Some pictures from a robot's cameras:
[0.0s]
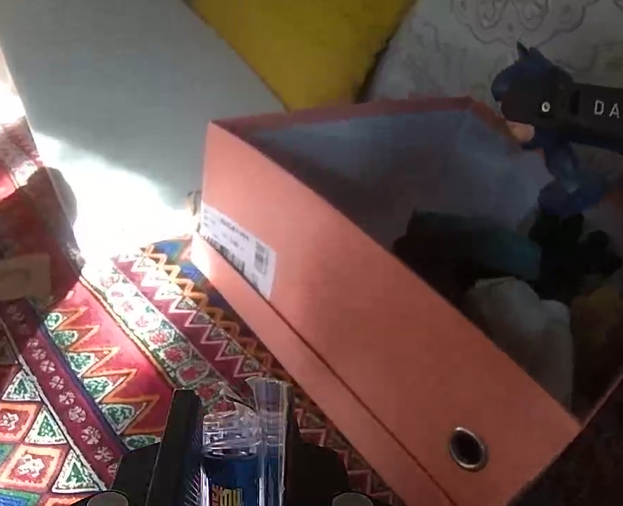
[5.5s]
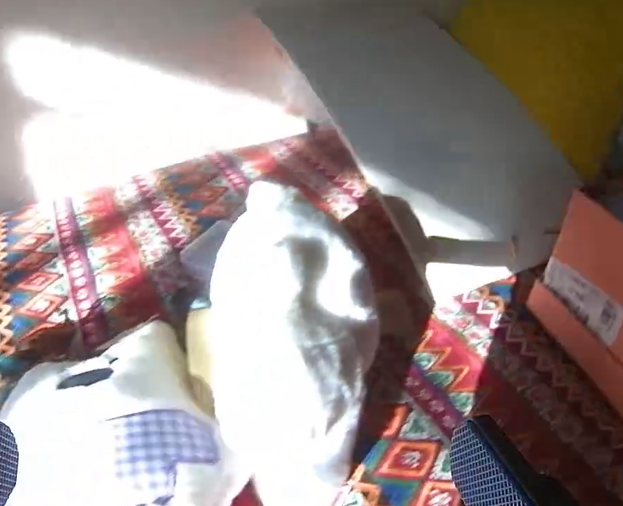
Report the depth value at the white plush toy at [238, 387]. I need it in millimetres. 233 millimeters
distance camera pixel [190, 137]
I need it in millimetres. 741 millimeters
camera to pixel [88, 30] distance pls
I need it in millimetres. 582 millimeters
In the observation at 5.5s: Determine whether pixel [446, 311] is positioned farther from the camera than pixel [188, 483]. yes
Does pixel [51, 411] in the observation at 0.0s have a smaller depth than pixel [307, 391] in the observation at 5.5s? no
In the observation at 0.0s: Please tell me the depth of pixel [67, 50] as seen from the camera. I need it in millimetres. 544 millimeters
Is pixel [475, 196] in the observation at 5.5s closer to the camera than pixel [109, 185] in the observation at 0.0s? no
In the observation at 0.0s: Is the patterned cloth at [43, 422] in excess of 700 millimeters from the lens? no
